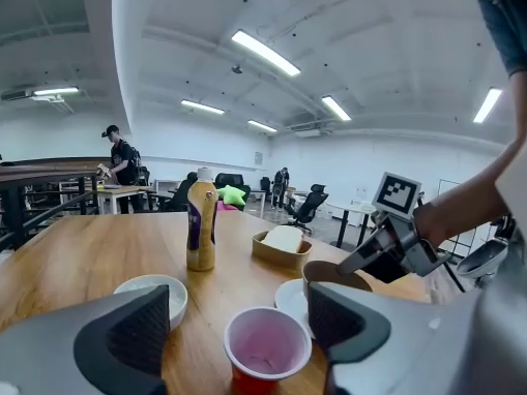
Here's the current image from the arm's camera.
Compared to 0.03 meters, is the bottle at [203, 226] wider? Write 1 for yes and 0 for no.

1

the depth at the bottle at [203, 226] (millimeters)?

299 millimeters.

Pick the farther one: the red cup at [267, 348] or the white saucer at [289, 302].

The white saucer.

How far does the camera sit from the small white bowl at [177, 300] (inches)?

7.4 inches.

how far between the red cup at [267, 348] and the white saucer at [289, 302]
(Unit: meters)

0.120 meters.

